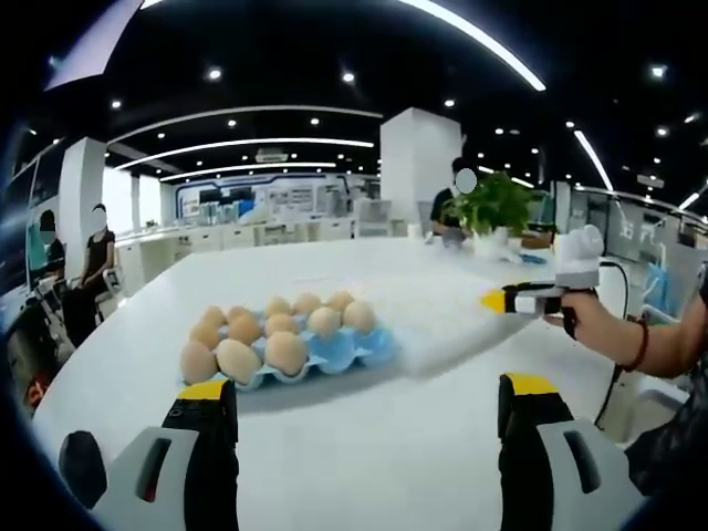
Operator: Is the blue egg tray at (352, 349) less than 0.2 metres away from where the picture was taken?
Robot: nope
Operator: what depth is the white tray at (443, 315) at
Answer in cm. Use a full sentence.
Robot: The white tray at (443, 315) has a depth from the camera of 30.9 centimetres.
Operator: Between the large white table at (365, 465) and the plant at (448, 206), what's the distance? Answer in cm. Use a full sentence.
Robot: The distance separating the large white table at (365, 465) and the plant at (448, 206) is roughly 100.5 centimetres.
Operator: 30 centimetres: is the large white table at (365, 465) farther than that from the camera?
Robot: nope
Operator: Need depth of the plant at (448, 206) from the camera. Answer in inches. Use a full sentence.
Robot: Relative to the camera, the plant at (448, 206) sits at a depth of 37.7 inches.
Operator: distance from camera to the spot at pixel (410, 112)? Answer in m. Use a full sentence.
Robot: Relative to the camera, the spot at pixel (410, 112) sits at a depth of 3.090 metres.
